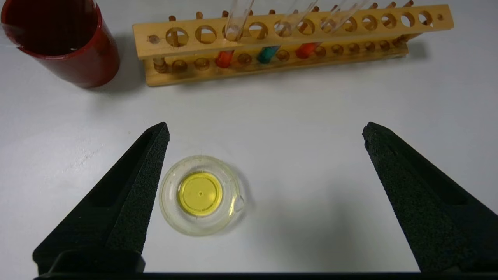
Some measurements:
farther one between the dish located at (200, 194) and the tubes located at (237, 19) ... dish
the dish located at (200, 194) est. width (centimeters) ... 10
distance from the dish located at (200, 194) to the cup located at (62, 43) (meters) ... 0.24
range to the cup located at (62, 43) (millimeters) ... 282
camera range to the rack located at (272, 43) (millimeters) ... 282
